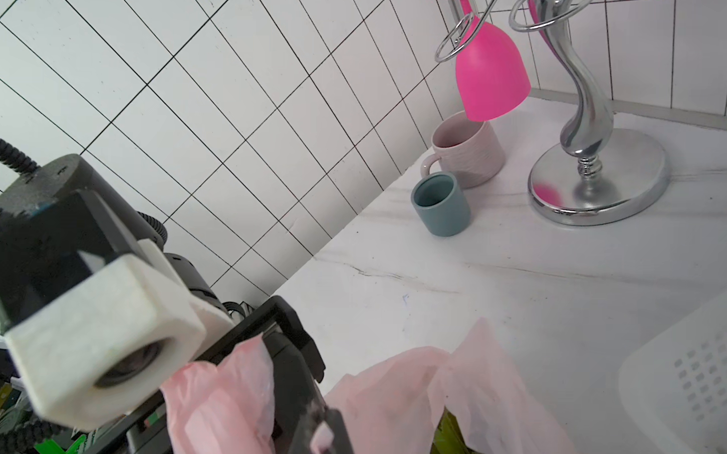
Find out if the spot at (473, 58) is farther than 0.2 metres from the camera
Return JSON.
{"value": true}

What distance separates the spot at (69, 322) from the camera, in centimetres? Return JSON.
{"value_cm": 6.5}

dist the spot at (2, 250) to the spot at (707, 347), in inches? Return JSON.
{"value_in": 15.6}

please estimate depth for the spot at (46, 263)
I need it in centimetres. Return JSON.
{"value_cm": 6.8}

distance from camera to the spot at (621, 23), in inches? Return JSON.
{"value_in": 20.3}

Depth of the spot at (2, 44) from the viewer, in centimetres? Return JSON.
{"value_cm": 39.8}

